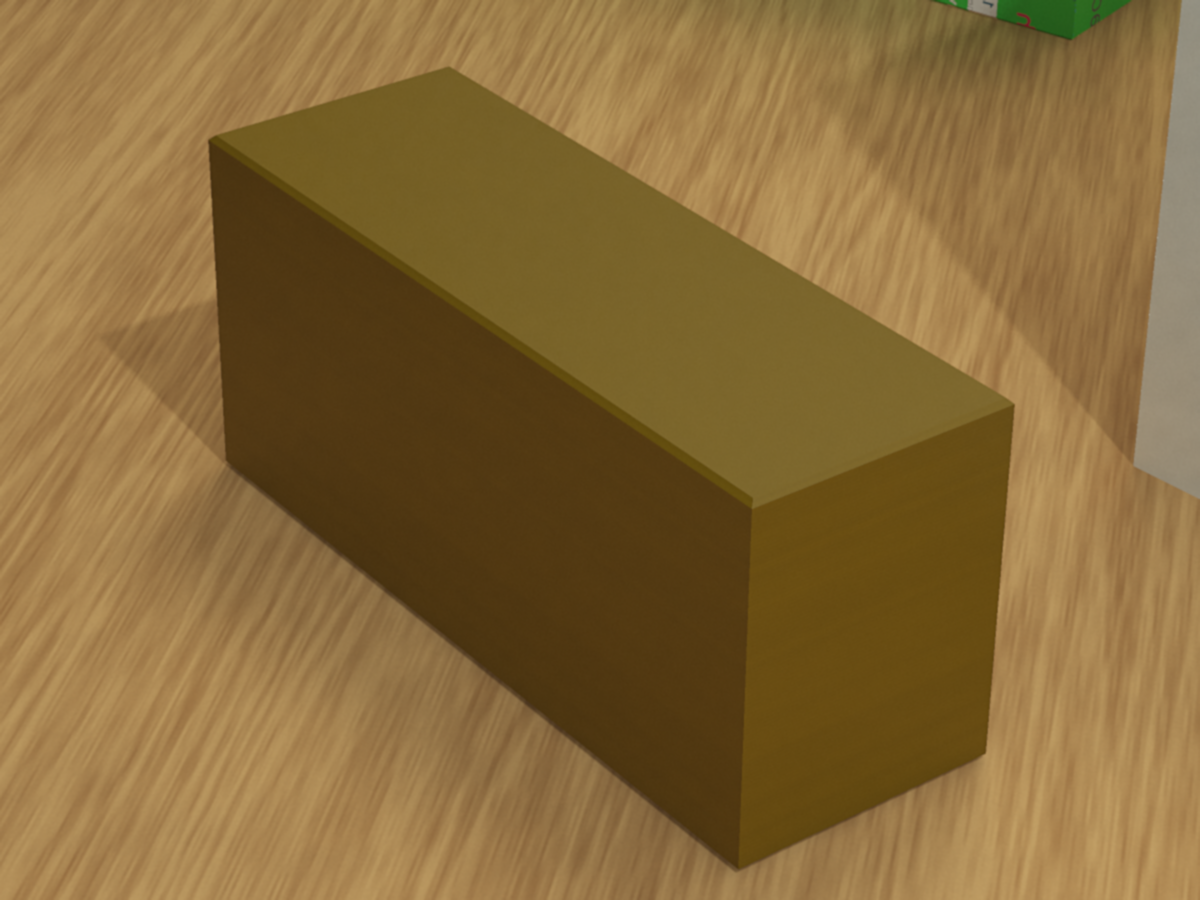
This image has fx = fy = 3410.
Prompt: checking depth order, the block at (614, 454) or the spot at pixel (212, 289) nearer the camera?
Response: the block at (614, 454)

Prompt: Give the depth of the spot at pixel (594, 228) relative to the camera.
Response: approximately 0.512 m

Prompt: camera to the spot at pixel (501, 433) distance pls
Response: approximately 0.492 m

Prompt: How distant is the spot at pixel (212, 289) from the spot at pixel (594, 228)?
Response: approximately 0.132 m

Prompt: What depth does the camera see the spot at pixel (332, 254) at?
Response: approximately 0.517 m

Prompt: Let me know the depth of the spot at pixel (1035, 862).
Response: approximately 0.479 m

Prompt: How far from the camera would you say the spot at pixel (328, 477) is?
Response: approximately 0.541 m

